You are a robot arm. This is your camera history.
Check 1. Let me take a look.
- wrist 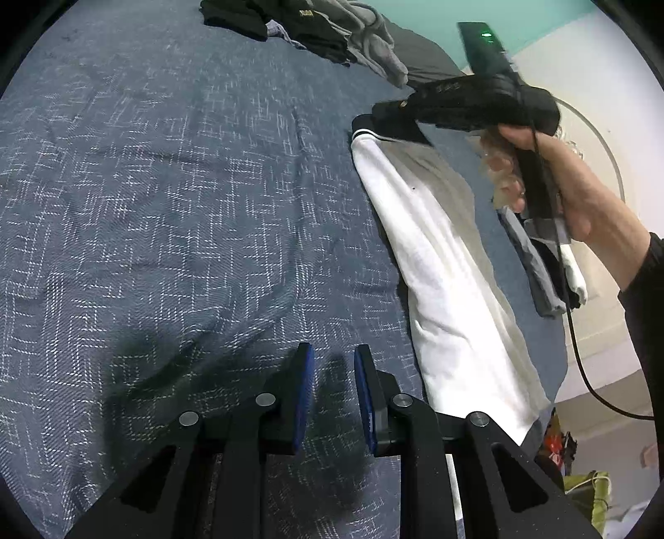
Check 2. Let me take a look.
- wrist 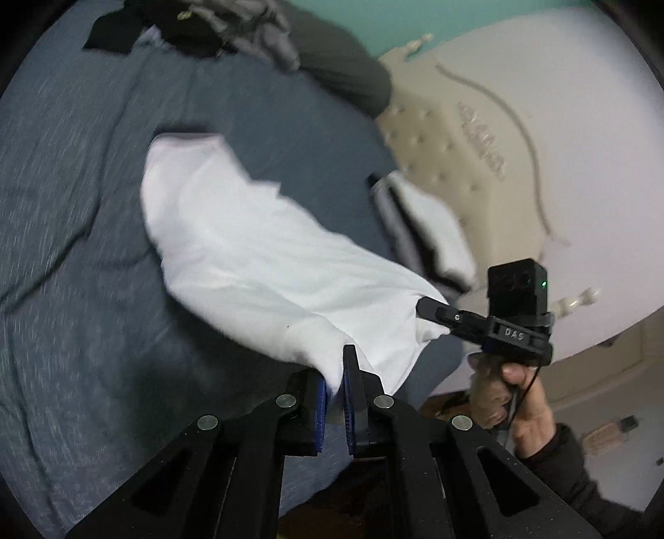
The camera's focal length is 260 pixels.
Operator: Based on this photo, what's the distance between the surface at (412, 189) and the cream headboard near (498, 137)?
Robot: Approximately 527 mm.
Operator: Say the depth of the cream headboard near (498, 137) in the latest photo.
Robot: Approximately 692 mm.
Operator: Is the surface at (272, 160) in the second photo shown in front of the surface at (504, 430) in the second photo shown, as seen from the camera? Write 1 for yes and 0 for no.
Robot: 0
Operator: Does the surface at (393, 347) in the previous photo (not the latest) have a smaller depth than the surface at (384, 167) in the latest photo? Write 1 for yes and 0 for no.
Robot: 1
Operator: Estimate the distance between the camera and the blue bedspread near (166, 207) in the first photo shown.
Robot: Approximately 109 mm.
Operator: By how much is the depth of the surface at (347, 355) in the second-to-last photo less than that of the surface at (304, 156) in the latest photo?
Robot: 379 mm.
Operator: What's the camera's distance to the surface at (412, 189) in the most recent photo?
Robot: Approximately 618 mm.
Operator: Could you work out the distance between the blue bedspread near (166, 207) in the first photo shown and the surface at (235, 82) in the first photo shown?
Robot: Approximately 161 mm.
